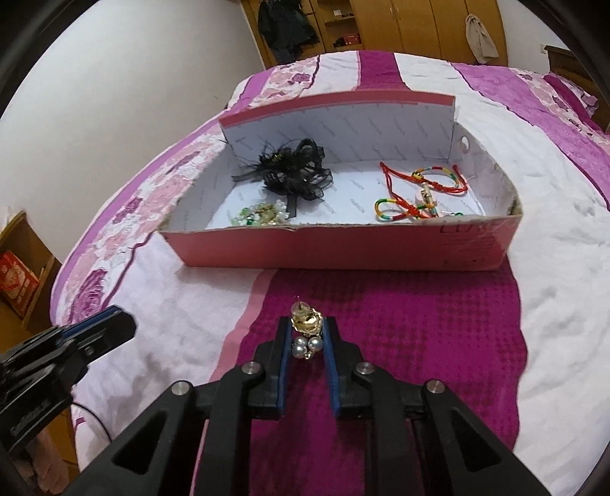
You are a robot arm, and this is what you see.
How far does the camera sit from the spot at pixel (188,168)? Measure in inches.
Approximately 15 inches.
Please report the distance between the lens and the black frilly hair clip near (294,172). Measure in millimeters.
Close to 199 millimeters.
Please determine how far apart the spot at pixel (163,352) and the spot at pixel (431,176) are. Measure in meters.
They're about 0.29 meters apart.
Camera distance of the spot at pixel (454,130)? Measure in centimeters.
That's 18 centimeters.
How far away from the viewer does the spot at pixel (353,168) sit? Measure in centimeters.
24 centimeters or so.
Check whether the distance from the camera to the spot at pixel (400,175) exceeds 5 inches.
yes
